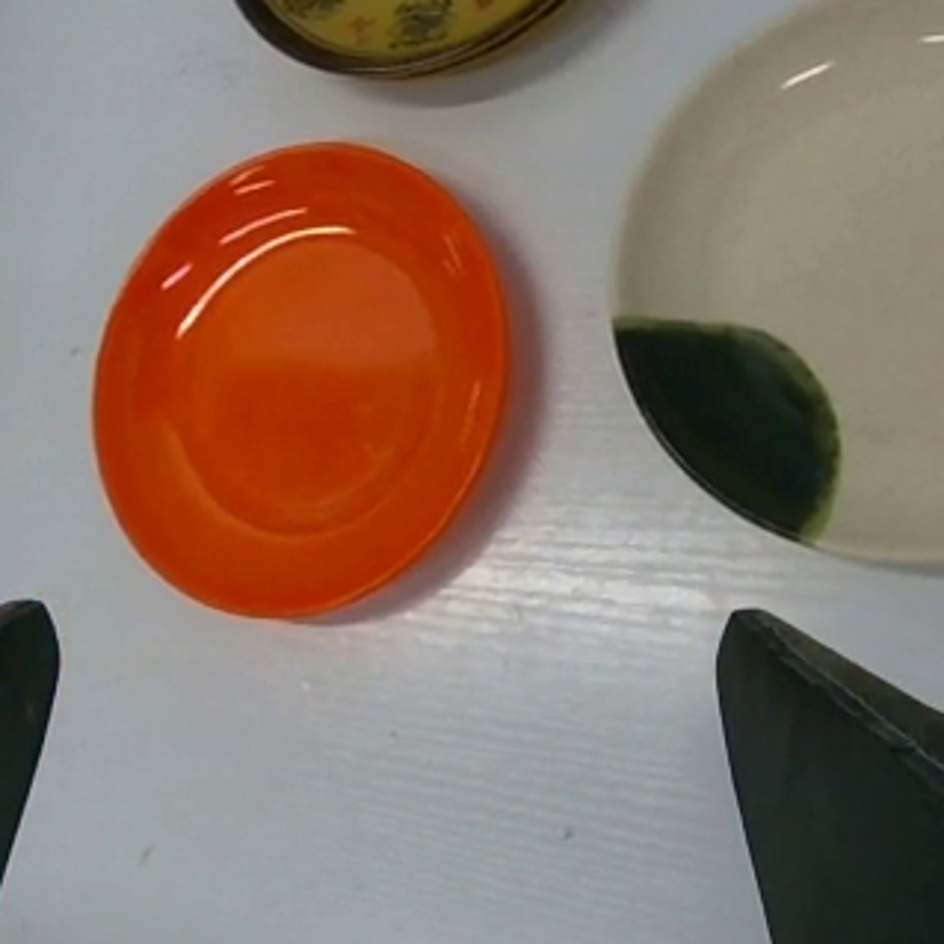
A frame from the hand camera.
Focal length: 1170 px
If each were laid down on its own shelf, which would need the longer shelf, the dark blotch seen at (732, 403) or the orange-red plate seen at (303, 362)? the orange-red plate
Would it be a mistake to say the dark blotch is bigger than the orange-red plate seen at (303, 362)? yes
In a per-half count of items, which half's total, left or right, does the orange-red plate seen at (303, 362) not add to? right
